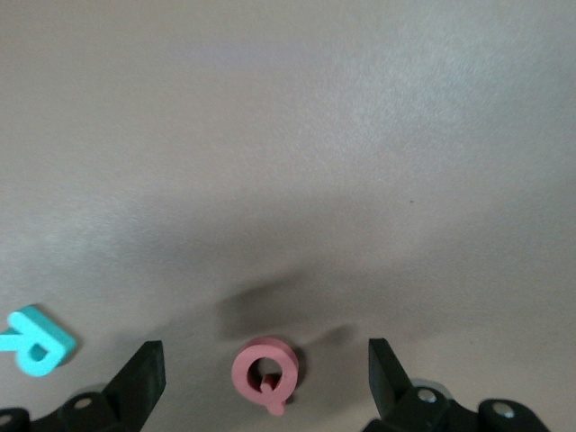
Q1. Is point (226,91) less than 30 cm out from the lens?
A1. Yes.

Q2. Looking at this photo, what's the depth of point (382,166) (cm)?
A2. 16.4 cm.

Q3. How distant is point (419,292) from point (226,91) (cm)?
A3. 13.4 cm.

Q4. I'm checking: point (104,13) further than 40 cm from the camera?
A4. No.

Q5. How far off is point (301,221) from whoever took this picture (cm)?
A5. 16.9 cm.

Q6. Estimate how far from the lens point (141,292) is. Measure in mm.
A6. 177 mm.

